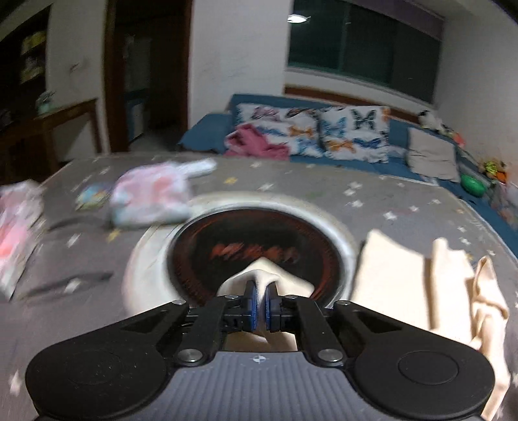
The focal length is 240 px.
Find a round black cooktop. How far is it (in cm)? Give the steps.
Location: (216, 246)
Edges: (167, 256), (339, 256)
Size in pixels = 339 - 167 = 172 px
Actual size ≈ 22.9 cm
Depth = focal length × actual size / size in pixels = 240 × 22.9 / 172 = 32.0 cm
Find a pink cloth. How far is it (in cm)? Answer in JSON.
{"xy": [247, 141], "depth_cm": 141.4}
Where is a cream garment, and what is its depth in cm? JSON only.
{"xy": [439, 296], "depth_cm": 24.4}
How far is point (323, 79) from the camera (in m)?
2.065
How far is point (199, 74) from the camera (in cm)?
164.5
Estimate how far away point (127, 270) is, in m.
0.257
